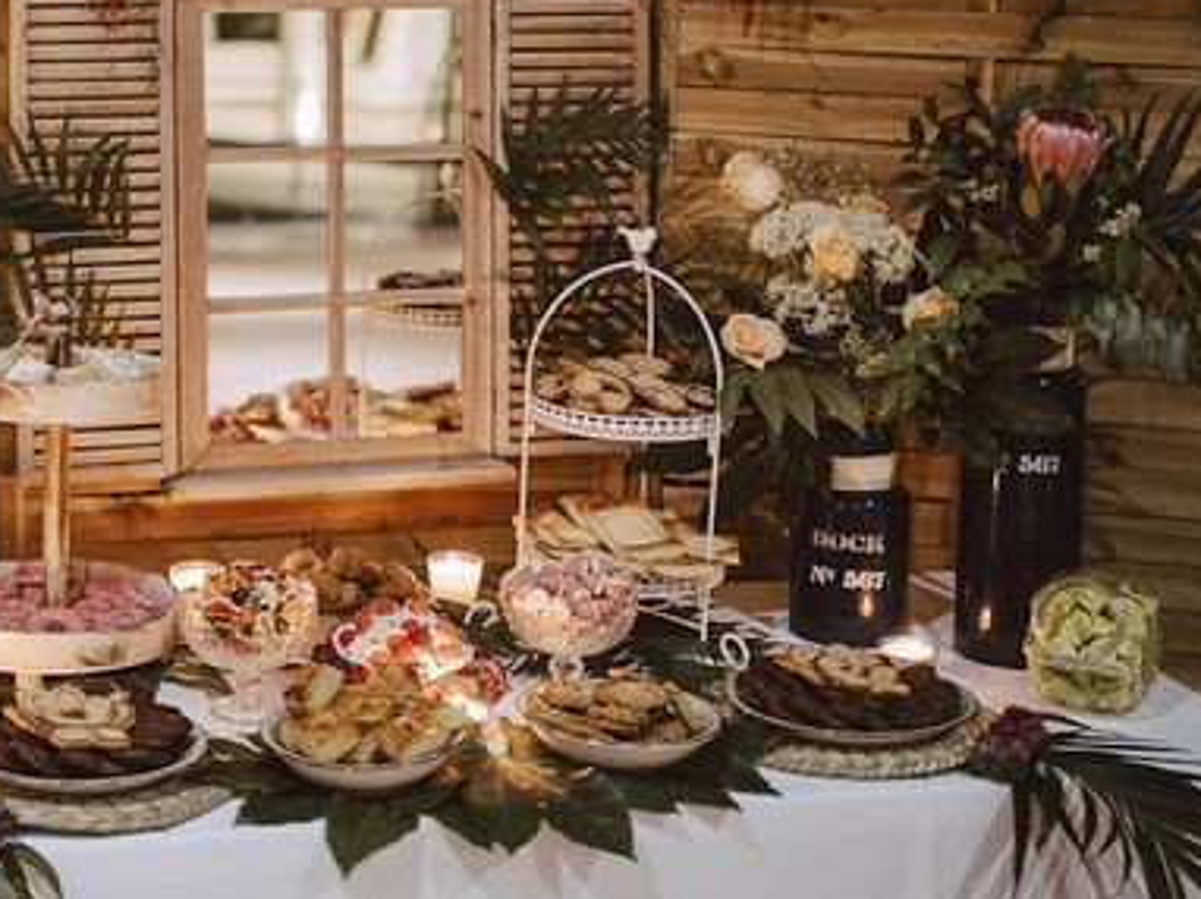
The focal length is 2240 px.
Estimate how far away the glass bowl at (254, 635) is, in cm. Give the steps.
Edge pixels: (243, 560), (243, 731)
Real span ~ 28.0 cm
Span in pixels = 731 - 560 = 171 px
Depth = focal length * real span / span in pixels = 2240 * 28.0 / 171 = 366.8 cm
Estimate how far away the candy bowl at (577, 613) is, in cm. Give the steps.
Edge pixels: (499, 607), (638, 607)
Real span ~ 23.8 cm
Span in pixels = 638 - 499 = 139 px
Depth = focal length * real span / span in pixels = 2240 * 23.8 / 139 = 383.5 cm
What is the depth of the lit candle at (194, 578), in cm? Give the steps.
Edge pixels: (167, 580), (223, 568)
Real span ~ 10.3 cm
Span in pixels = sqrt((223 - 167)**2 + (580 - 568)**2) = 57 px
Depth = focal length * real span / span in pixels = 2240 * 10.3 / 57 = 404.8 cm
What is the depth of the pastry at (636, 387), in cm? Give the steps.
Edge pixels: (536, 382), (712, 385)
Real span ~ 31.5 cm
Span in pixels = sqrt((712 - 536)**2 + (385 - 382)**2) = 176 px
Depth = focal length * real span / span in pixels = 2240 * 31.5 / 176 = 400.9 cm
